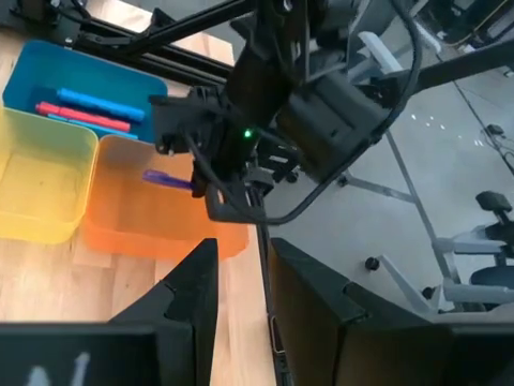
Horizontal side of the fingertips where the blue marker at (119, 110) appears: left
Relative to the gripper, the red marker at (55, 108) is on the left.
